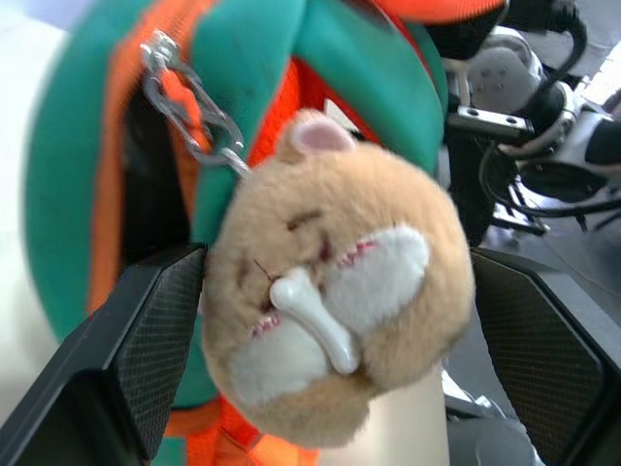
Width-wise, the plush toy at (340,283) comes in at 0.06 m.
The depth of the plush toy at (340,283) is 0.08 m.
